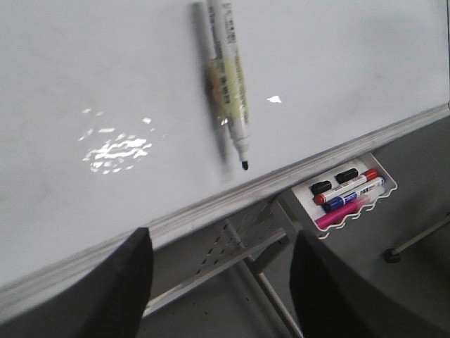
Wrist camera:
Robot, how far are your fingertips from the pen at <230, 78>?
Around 155 millimeters to the pen at <230, 78>.
